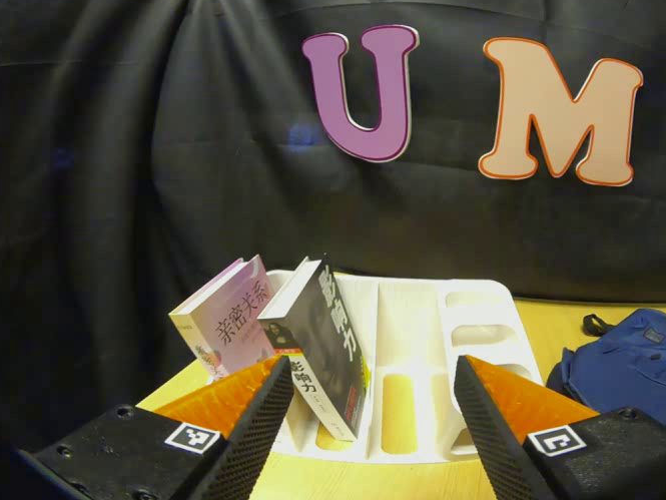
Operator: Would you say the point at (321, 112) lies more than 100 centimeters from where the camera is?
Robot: No.
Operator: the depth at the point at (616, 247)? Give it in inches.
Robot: 19 inches.
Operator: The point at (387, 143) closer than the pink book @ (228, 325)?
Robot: No.
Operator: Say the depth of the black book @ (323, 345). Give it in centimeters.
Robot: 33 centimeters.
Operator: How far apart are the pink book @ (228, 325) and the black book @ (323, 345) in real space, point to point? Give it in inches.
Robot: 4 inches.
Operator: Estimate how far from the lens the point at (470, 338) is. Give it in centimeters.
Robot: 36 centimeters.
